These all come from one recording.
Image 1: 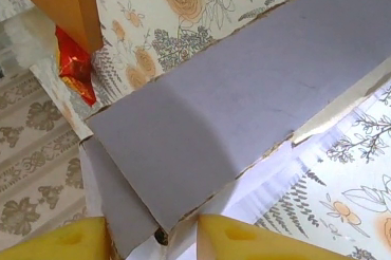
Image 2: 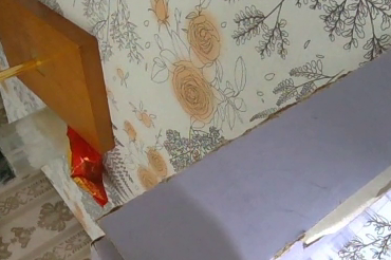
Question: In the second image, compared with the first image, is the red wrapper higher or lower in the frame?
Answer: lower

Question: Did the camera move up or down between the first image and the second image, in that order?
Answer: up

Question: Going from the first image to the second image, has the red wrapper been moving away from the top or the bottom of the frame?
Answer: the top

